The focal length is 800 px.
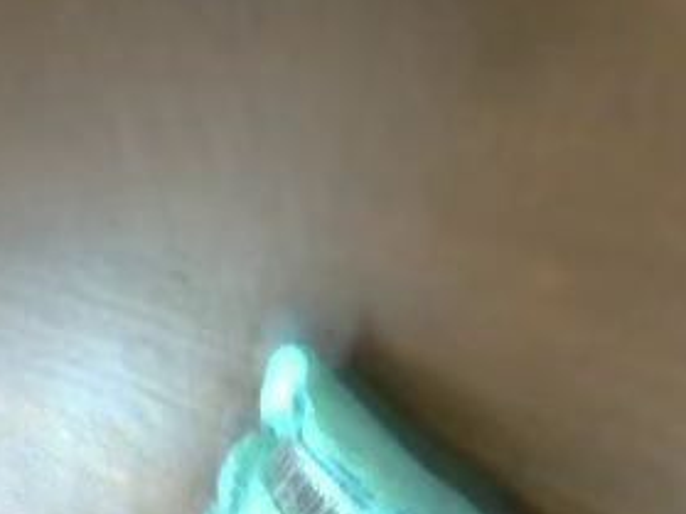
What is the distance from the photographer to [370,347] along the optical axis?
0.634 ft

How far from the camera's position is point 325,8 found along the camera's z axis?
0.584 feet

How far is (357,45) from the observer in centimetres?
17.6

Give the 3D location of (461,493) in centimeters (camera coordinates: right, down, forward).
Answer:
(2.9, 5.7, 19.0)

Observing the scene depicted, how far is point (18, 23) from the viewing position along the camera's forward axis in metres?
0.226

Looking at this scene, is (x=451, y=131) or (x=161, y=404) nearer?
(x=451, y=131)

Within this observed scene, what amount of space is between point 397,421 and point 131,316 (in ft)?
0.279

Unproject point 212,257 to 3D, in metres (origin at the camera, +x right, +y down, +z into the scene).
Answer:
(-0.033, 0.000, 0.211)

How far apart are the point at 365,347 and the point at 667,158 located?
8.3 cm

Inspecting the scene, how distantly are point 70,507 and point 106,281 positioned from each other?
3.42 inches

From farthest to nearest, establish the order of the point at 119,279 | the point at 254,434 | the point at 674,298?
the point at 119,279, the point at 254,434, the point at 674,298

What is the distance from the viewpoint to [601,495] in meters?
0.171

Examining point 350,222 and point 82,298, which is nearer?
point 350,222

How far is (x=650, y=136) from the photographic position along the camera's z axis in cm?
14.9

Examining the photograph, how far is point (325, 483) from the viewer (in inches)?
6.51

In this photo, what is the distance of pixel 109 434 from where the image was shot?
249mm

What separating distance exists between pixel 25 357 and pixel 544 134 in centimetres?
18.2

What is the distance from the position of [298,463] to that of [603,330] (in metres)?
0.070

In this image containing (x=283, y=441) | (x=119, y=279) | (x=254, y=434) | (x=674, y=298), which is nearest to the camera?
(x=674, y=298)

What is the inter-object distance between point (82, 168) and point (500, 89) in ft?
0.401

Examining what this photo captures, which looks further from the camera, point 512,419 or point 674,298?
point 512,419

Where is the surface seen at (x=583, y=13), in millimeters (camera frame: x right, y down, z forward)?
(46, -46, 151)

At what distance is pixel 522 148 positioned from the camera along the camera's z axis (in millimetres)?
163
